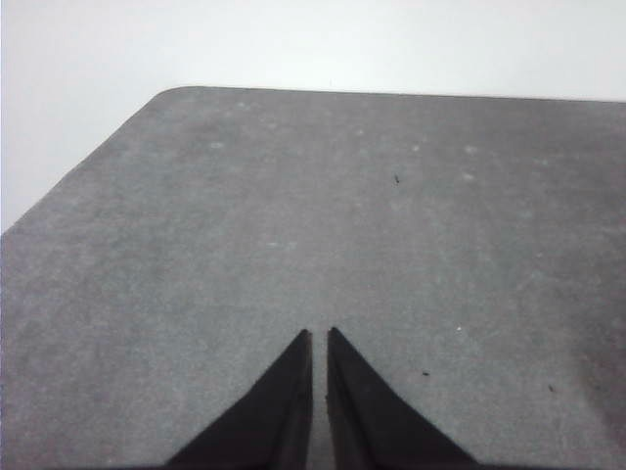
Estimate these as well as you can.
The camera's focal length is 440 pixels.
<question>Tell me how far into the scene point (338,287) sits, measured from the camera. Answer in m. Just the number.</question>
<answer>0.329</answer>
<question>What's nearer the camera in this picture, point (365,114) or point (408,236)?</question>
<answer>point (408,236)</answer>
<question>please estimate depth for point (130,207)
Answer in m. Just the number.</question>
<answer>0.413</answer>
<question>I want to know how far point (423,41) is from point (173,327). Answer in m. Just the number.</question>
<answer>0.548</answer>
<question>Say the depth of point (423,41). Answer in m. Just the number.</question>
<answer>0.646</answer>
